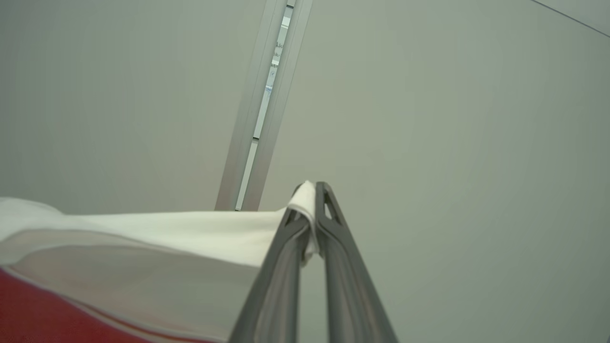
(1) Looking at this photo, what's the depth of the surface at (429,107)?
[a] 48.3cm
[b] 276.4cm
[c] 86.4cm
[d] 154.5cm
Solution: a
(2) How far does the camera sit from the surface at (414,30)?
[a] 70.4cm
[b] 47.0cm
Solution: b
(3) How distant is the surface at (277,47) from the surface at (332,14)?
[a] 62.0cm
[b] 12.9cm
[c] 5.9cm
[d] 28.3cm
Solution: b
